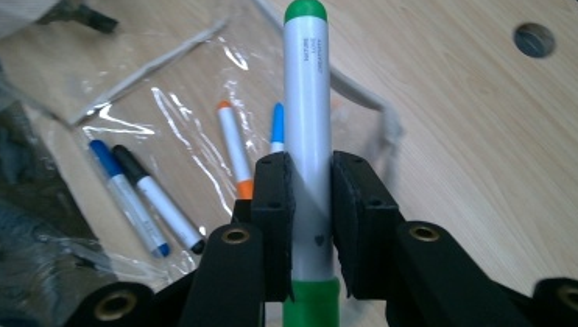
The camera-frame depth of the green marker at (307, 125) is 4.2 inches.
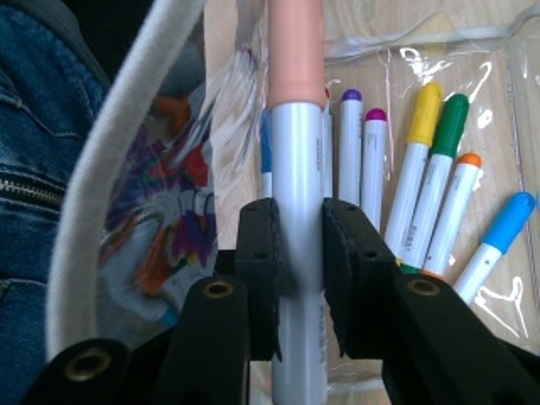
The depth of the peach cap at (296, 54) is 4.2 inches.
